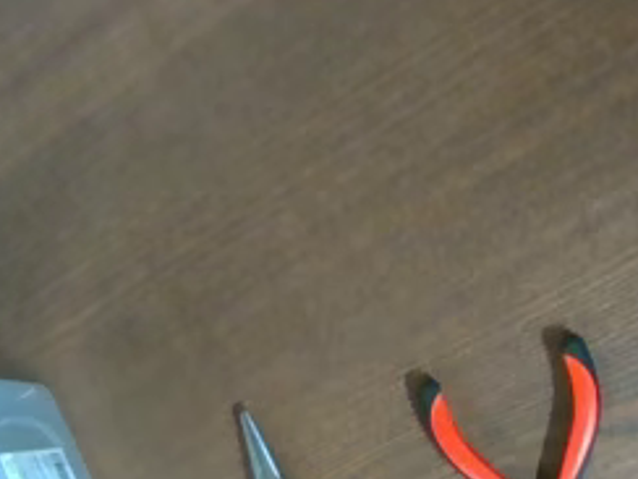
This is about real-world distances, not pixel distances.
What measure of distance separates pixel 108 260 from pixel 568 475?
0.817ft

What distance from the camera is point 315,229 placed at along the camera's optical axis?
41.8cm

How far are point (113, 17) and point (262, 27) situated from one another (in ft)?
0.28

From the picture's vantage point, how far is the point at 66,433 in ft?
1.40

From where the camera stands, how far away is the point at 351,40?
16.87 inches

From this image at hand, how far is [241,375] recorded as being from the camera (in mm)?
415

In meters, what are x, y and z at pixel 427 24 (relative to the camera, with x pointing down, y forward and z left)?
(-0.102, 0.421, -0.052)

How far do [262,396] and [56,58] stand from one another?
216mm

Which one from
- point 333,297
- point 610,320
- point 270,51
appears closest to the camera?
point 610,320

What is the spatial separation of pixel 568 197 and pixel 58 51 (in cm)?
27.8

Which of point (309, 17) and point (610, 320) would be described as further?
point (309, 17)

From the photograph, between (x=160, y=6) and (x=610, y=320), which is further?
(x=160, y=6)

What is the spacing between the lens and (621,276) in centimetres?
38.1

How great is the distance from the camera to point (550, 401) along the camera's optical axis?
14.92 inches

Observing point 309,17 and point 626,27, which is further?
point 309,17

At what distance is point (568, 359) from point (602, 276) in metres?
0.04

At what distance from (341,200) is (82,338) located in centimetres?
15.3

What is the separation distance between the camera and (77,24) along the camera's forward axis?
0.47 m

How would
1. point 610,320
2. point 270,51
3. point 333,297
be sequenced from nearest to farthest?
1. point 610,320
2. point 333,297
3. point 270,51

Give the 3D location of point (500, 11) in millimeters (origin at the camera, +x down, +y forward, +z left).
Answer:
(-106, 413, -85)

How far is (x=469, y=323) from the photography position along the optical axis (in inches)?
15.47

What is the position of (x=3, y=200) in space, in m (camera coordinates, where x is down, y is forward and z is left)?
(-0.021, 0.462, 0.172)

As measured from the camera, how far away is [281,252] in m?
0.42
